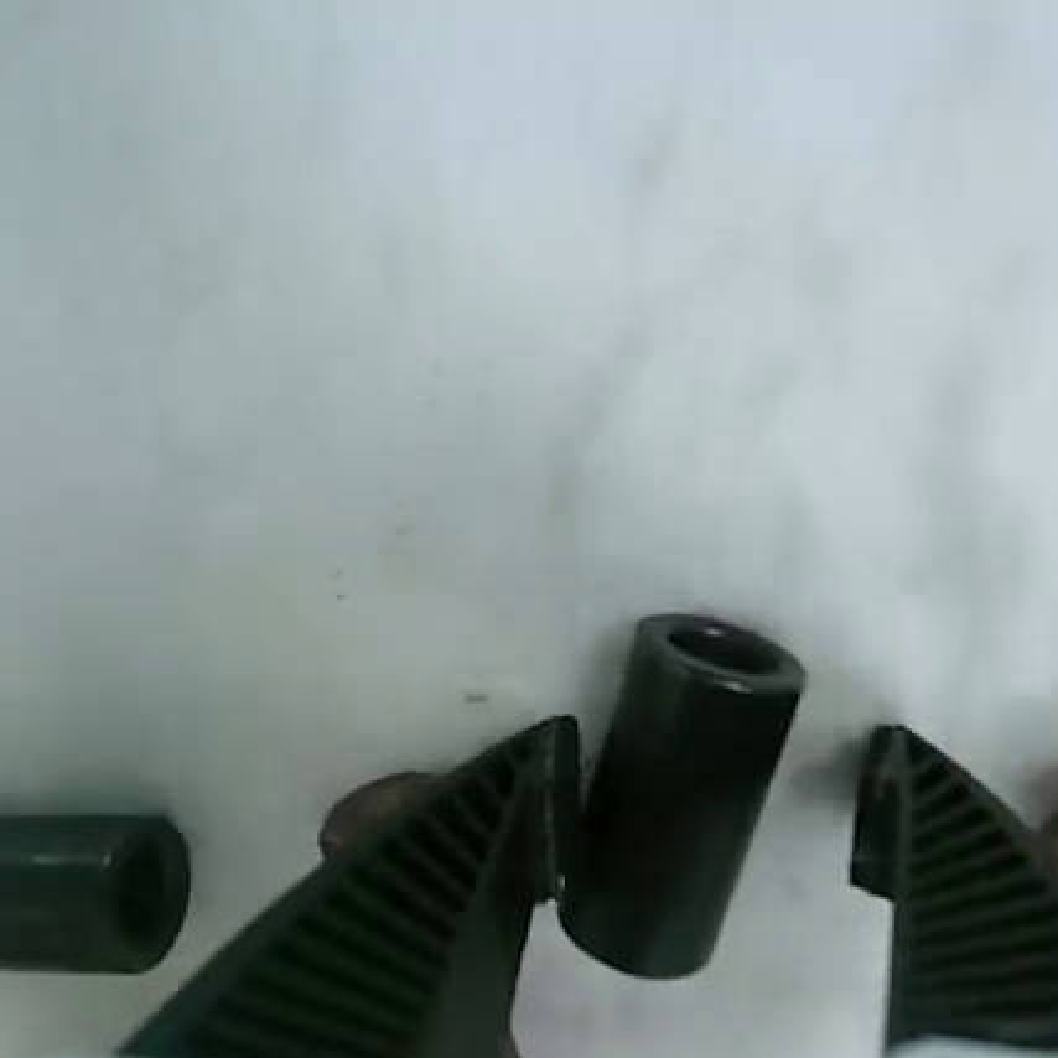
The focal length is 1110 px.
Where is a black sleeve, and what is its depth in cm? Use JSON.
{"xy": [682, 794], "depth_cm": 12.5}
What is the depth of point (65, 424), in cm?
13.5
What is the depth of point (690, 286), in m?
0.123
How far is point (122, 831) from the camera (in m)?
0.140
